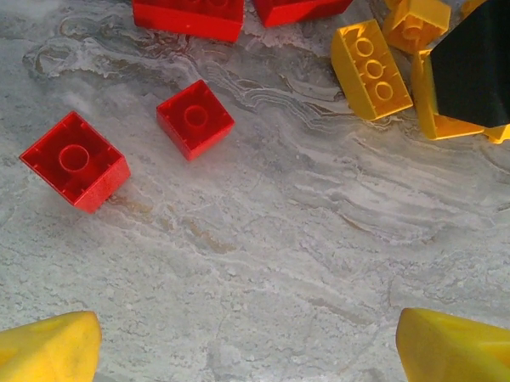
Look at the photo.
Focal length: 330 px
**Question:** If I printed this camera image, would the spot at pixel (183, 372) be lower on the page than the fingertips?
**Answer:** Yes.

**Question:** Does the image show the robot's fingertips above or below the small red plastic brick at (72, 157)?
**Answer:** In the image, the robot's fingertips are below the small red plastic brick at (72, 157).

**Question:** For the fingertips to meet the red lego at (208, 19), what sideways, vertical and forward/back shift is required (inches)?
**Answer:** It's 0.9 inches left, 3.4 inches up and 6.1 inches forward.

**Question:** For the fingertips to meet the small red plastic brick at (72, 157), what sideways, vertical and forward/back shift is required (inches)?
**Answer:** It's 3.2 inches left, 1.0 inches up and 3.1 inches forward.

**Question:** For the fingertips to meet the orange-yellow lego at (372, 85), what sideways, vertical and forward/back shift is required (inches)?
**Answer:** It's 3.3 inches right, 1.9 inches up and 6.4 inches forward.

